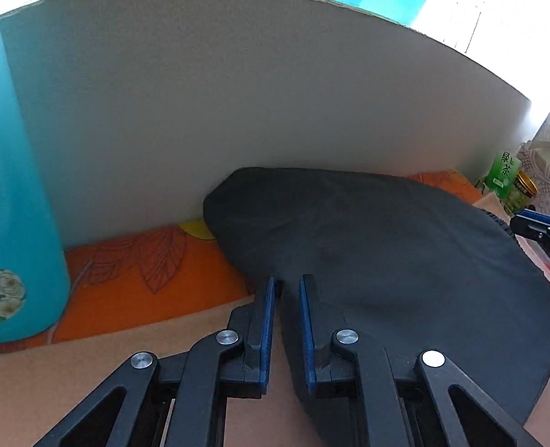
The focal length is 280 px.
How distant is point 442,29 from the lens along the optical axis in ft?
3.624

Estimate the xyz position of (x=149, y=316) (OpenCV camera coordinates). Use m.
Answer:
(-0.080, 0.059, 0.159)

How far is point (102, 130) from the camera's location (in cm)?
15.9

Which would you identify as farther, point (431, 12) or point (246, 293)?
point (431, 12)

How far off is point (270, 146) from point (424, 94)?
8.00 inches

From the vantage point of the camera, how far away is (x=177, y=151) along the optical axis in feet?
0.662

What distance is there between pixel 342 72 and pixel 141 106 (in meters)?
0.165

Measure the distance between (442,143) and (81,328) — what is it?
1.565 ft

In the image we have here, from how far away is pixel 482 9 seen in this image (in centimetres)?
90.4

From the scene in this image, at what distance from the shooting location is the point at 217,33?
14.8 cm

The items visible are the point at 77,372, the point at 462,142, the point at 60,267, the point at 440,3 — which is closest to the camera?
the point at 77,372

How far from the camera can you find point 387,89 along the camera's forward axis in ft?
0.813

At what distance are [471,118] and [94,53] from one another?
0.495 meters

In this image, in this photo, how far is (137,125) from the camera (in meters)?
0.171

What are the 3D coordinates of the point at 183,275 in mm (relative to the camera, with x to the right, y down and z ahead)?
(-64, 37, 186)

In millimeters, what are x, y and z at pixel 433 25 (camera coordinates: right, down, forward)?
(864, -1081, 1069)

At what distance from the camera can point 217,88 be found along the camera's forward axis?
7.07 inches

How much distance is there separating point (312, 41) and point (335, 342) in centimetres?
20.2

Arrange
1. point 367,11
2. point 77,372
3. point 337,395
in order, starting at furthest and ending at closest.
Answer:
point 367,11, point 77,372, point 337,395

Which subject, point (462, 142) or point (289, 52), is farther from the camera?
point (462, 142)

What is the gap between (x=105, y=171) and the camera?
7.12 inches

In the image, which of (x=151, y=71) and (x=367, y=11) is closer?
(x=151, y=71)

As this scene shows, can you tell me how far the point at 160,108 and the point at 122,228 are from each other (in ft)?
0.346
